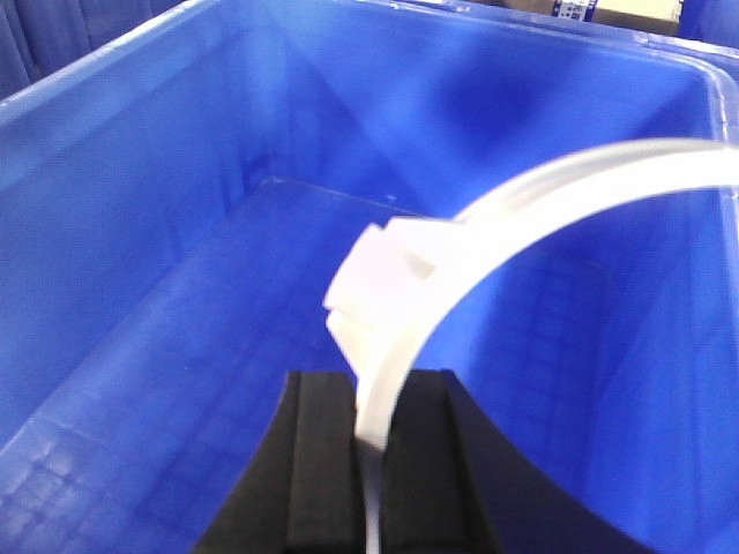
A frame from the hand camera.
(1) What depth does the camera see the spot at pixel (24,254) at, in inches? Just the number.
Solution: 11.0
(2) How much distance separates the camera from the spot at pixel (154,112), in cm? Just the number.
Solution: 33.4
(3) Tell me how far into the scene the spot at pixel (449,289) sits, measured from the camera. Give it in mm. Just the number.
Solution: 96
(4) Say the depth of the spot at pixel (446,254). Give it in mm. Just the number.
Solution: 101
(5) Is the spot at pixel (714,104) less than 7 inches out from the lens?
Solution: No.
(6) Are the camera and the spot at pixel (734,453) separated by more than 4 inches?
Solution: Yes.
